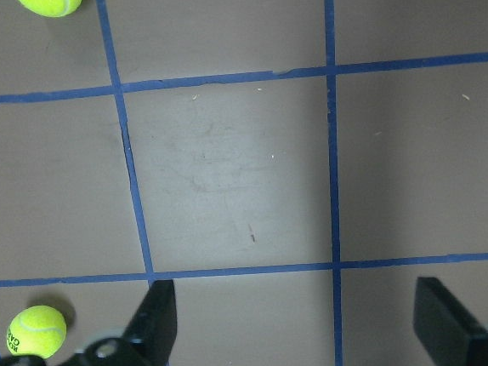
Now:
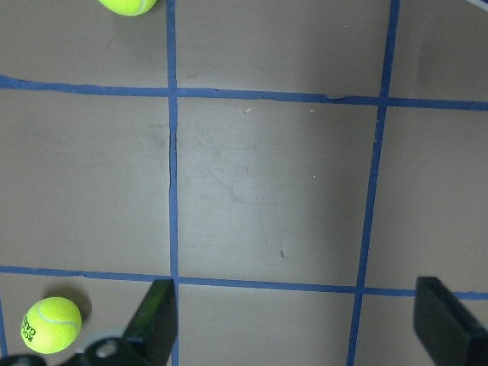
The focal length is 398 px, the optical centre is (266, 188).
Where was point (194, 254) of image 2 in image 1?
[166, 249]
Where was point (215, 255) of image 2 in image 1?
[187, 247]
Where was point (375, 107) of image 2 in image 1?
[324, 77]
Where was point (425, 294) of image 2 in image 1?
on the gripper
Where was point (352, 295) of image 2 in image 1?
[329, 271]
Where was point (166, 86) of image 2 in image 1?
[110, 83]
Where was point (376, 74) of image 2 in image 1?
[319, 43]
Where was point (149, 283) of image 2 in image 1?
[126, 282]
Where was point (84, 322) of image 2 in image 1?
[70, 326]
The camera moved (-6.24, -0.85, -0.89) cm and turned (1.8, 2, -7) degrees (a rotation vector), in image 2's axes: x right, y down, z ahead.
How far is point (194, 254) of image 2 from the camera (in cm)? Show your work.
Match in image 1: (166, 249)
Lens distortion: small
With the camera's turn undone = (166, 249) rotated by (-1.8, -2, 7) degrees = (143, 249)
Parallax in x = 143 - 194 = -51 px
Pixels from centre = 143 - 266 = -123 px
Depth = (focal length * move right - pixels from centre * move ahead) / parallax = (398 * (-6.24) - (-123) * (-0.89)) / (-51) = (-2483.52 - 109.47) / (-51) = -2592.99 / (-51) = 50.8 cm
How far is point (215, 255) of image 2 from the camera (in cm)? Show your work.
Match in image 1: (187, 247)
Lens distortion: small
With the camera's turn undone = (187, 247) rotated by (-1.8, -2, 7) degrees = (165, 249)
Parallax in x = 165 - 215 = -50 px
Pixels from centre = 165 - 266 = -101 px
Depth = (focal length * move right - pixels from centre * move ahead) / parallax = (398 * (-6.24) - (-101) * (-0.89)) / (-50) = (-2483.52 - 89.89) / (-50) = -2573.41 / (-50) = 51.5 cm
